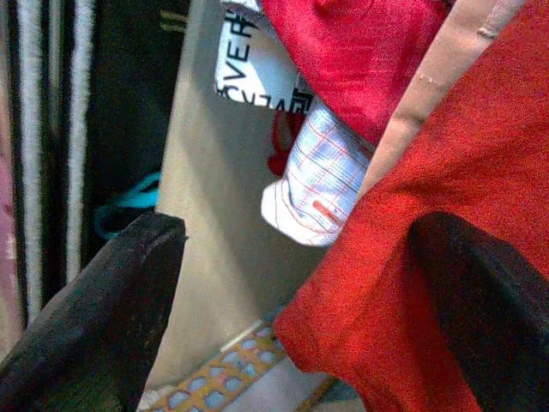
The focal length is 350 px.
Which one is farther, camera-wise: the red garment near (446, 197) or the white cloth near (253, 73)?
white cloth
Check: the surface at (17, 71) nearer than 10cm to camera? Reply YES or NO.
NO
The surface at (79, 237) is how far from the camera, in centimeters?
35.8
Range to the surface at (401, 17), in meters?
0.100
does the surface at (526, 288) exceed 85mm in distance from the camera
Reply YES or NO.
NO
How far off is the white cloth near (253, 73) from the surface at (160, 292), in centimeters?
10.4
